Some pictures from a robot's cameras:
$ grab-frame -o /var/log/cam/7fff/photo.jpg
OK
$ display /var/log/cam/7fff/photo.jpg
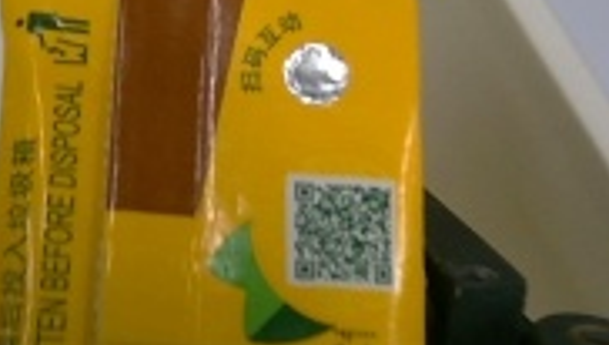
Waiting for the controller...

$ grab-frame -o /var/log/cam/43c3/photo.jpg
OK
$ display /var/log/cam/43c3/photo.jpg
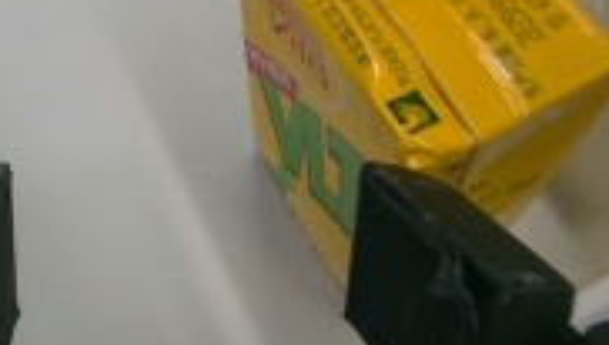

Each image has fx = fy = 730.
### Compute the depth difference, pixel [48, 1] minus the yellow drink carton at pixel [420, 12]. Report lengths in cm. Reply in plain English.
From the camera, pixel [48, 1] is more distant than the yellow drink carton at pixel [420, 12] by 13.1 cm.

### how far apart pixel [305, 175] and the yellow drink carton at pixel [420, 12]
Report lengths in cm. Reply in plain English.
The segment joining pixel [305, 175] and the yellow drink carton at pixel [420, 12] has a length of 6.2 cm.

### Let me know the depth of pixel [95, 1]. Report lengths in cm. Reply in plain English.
As far as I can tell, pixel [95, 1] is 25.9 cm from the camera.

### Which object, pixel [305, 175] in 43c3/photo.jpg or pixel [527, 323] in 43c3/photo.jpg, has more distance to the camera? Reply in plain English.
Between pixel [527, 323] in 43c3/photo.jpg and pixel [305, 175] in 43c3/photo.jpg, the one that lies farther from the camera is pixel [305, 175] in 43c3/photo.jpg.

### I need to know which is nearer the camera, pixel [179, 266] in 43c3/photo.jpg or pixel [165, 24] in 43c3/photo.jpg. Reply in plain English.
Measured from the camera, the closer of pixel [179, 266] in 43c3/photo.jpg and pixel [165, 24] in 43c3/photo.jpg is pixel [179, 266] in 43c3/photo.jpg.

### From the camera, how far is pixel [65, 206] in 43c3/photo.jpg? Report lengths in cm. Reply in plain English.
The picture puts pixel [65, 206] in 43c3/photo.jpg at a depth of 22.7 cm.

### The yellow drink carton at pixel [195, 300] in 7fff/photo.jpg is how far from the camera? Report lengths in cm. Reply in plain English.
The yellow drink carton at pixel [195, 300] in 7fff/photo.jpg sits 7.1 cm from the camera.

